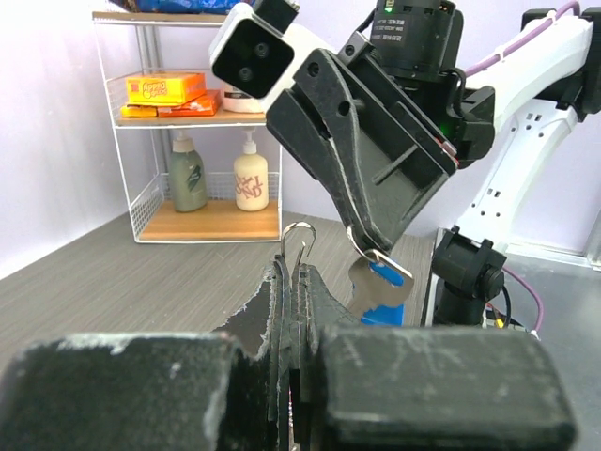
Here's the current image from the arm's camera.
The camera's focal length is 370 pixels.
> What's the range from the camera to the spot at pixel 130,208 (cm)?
73.5 cm
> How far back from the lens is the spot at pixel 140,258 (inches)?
27.9 in
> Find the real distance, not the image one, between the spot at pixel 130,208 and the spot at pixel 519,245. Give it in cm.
80.3 cm
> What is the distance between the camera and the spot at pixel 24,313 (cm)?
56.7 cm
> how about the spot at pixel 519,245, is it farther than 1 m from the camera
no
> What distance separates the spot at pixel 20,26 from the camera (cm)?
63.8 cm
